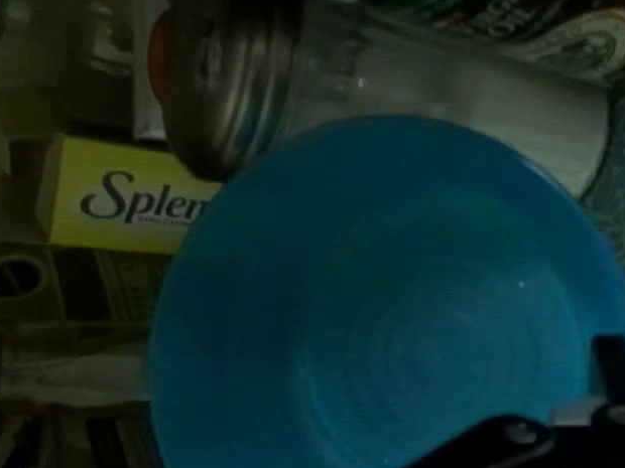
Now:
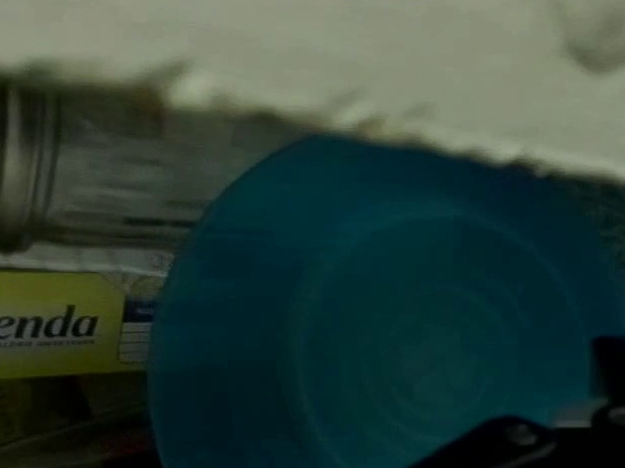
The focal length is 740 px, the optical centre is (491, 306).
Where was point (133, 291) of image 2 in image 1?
hidden
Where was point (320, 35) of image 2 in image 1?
out of view
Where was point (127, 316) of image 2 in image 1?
hidden
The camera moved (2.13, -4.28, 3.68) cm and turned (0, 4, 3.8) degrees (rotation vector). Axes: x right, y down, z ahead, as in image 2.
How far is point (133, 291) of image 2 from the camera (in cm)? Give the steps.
In image 1: hidden, so can't triangulate
Estimated depth ≈ 30.7 cm
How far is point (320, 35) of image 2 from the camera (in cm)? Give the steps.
In image 1: out of view, so can't triangulate
Estimated depth ≈ 6.1 cm
